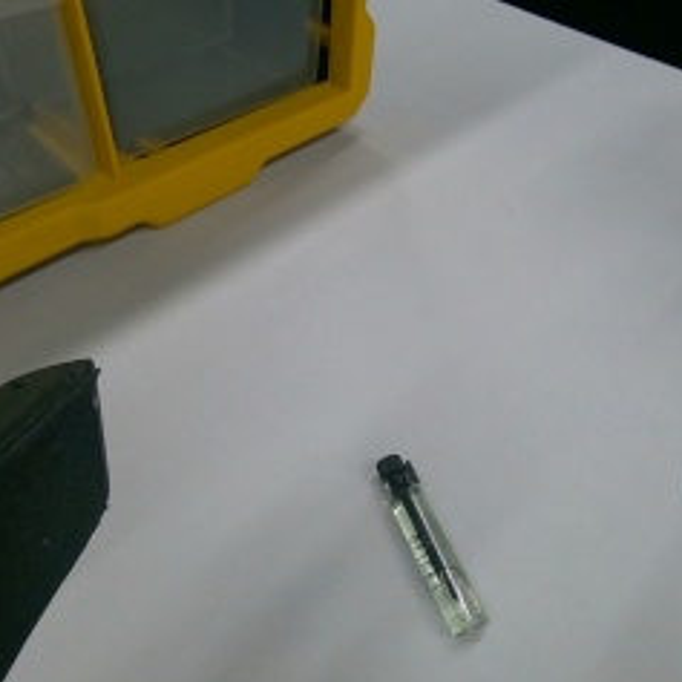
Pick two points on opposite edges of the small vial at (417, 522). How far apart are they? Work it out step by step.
Physical span ≈ 5.1 cm
Edges: (385, 458), (472, 630)
Apparent span = √((472 − 385)² + (630 − 458)²) = 193 px
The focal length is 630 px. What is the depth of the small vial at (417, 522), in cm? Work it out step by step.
Distance from the camera = focal length × physical span ÷ apparent span = 630 × 5.1 ÷ 193 = 16.6 cm
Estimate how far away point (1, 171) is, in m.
0.209
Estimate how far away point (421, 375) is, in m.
0.215
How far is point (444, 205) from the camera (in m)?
0.279
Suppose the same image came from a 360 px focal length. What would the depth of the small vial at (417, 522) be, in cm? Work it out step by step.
Distance from the camera = focal length × physical span ÷ apparent span = 360 × 5.1 ÷ 193 = 9.5 cm
